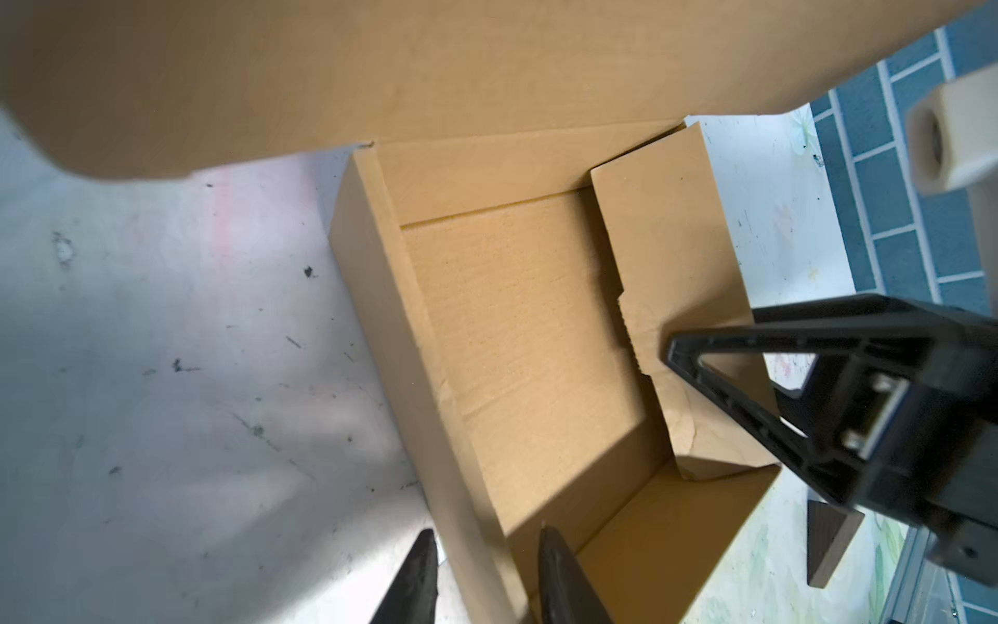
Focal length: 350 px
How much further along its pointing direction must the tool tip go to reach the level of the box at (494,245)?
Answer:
around 8.6 centimeters
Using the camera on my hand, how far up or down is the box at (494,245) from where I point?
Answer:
5.2 centimeters up
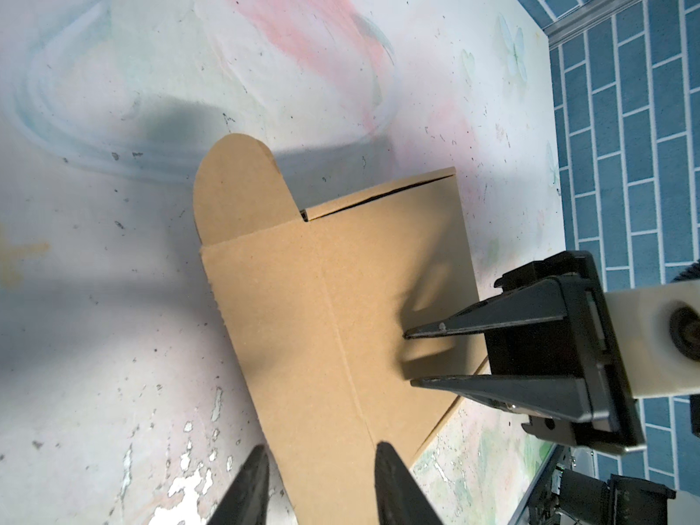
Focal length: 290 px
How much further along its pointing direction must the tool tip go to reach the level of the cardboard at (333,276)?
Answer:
around 6.9 centimeters
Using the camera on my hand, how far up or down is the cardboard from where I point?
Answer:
2.4 centimeters up
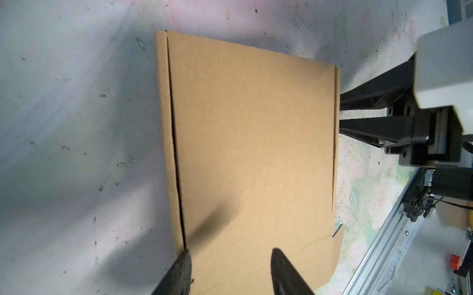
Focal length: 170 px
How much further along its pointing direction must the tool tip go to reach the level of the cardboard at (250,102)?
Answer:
around 5.8 centimeters
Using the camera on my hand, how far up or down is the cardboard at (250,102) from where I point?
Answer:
6.8 centimeters up
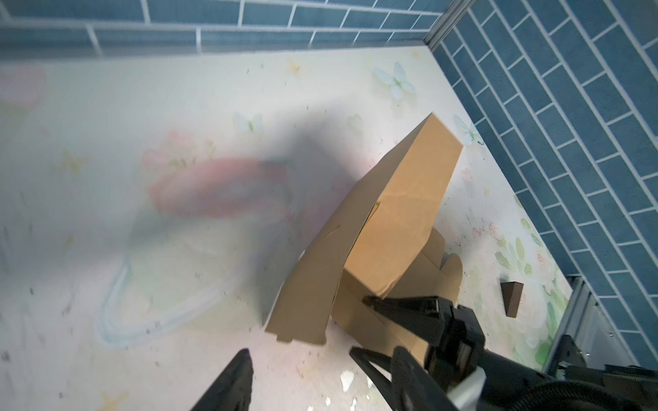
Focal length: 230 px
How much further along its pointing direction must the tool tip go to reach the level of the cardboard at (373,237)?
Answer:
around 9.3 centimeters
